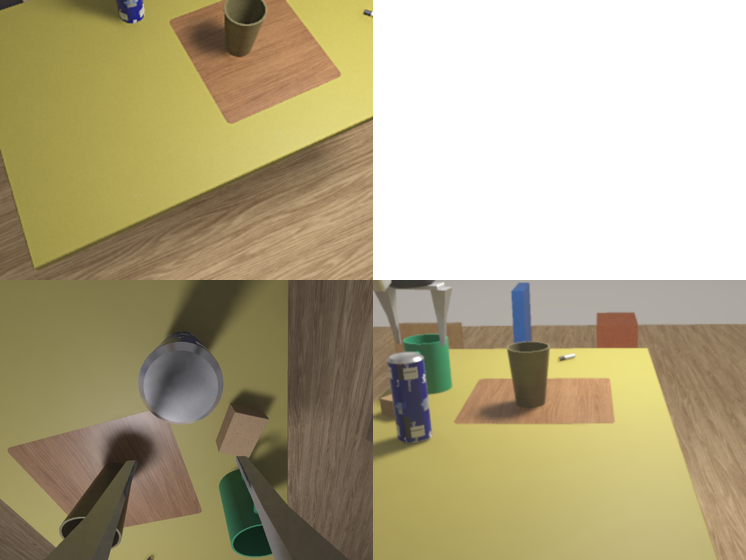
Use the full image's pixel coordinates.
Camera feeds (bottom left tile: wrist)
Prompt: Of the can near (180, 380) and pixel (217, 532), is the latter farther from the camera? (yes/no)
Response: yes

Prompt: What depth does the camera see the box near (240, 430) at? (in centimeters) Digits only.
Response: 24.6

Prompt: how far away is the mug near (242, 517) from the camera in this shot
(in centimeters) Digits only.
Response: 25.0

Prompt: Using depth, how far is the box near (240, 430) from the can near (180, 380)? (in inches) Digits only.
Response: 6.4

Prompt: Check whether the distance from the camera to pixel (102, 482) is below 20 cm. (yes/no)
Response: no

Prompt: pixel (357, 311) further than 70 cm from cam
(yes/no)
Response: yes

